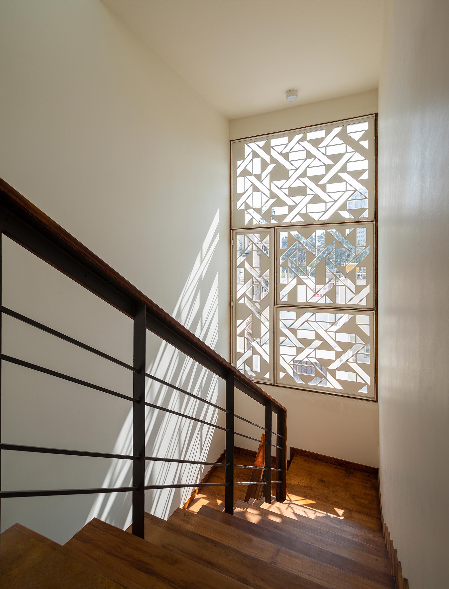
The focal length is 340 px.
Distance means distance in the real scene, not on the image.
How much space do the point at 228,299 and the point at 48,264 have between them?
2304mm

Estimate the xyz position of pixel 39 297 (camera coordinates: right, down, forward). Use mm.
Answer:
(-913, 13, 1677)

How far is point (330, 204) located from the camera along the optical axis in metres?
3.44

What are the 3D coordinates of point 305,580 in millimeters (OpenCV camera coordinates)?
(238, 839, 1000)

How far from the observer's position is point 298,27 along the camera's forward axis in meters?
2.41

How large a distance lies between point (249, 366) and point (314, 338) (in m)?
0.81

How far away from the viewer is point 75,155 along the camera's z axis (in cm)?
190

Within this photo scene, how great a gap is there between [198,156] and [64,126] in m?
1.60

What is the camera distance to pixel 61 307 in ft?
5.89

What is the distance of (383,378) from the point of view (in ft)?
7.73

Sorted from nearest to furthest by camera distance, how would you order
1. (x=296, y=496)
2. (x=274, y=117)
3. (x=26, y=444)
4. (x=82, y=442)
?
(x=26, y=444) → (x=82, y=442) → (x=296, y=496) → (x=274, y=117)

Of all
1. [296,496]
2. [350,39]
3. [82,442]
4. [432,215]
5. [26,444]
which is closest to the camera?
[432,215]

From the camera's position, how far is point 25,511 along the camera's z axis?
5.14 feet

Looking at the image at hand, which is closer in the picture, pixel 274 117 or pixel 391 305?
pixel 391 305

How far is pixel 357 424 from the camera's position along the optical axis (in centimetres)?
340

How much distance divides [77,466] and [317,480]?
236 centimetres

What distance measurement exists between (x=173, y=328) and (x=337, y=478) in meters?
2.99

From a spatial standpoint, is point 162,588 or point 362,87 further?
point 362,87

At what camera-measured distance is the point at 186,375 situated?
301 centimetres

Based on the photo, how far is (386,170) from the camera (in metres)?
2.05

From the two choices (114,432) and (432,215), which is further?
(114,432)

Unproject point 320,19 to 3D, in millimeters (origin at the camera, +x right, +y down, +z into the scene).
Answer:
(659, -1894, 2343)

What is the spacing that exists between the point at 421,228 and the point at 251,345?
10.3ft
